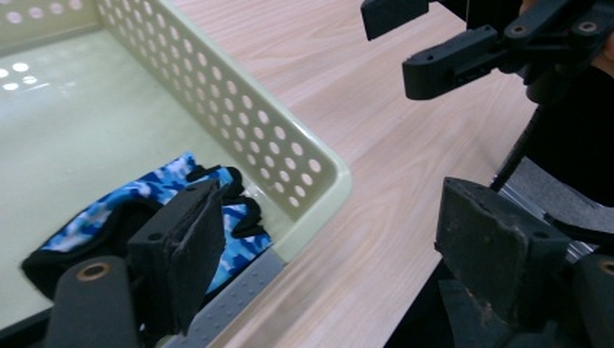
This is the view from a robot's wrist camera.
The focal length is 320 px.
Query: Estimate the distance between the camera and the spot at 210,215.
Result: From the lens, the spot at 210,215 is about 8.7 centimetres away.
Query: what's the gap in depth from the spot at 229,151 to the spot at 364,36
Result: The extra depth of the spot at 364,36 over the spot at 229,151 is 15.1 centimetres.
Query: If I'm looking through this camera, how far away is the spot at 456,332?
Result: The range from the camera to the spot at 456,332 is 31.8 centimetres.
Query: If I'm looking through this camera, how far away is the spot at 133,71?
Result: Along the camera's viewing axis, the spot at 133,71 is 27.4 centimetres out.
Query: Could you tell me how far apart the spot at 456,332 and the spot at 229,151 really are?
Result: distance from the spot at 456,332 to the spot at 229,151 is roughly 28.8 centimetres
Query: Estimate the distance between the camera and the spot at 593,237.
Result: The photo places the spot at 593,237 at a depth of 122.4 centimetres.
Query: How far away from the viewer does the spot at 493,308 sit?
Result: The spot at 493,308 is at a depth of 7.2 centimetres.
